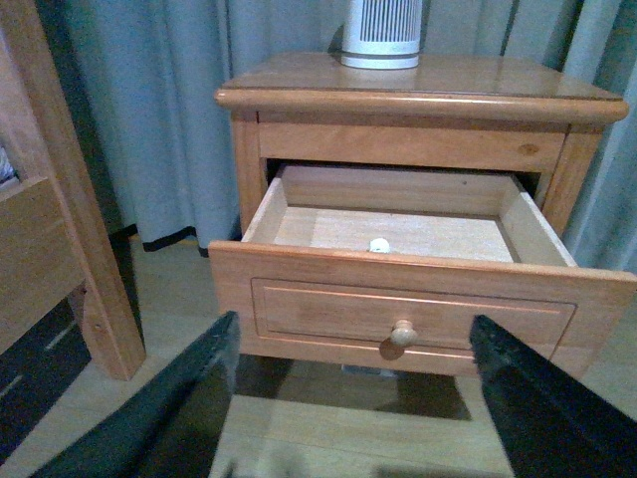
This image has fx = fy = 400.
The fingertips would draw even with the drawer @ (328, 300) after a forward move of 22.3 cm.
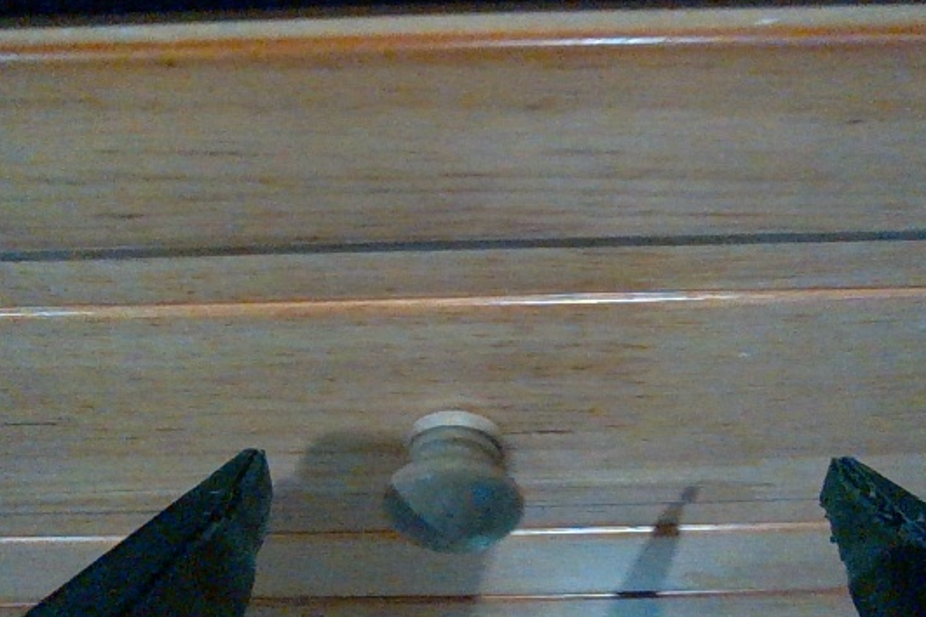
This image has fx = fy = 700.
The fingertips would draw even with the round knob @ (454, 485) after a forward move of 1.1 cm.
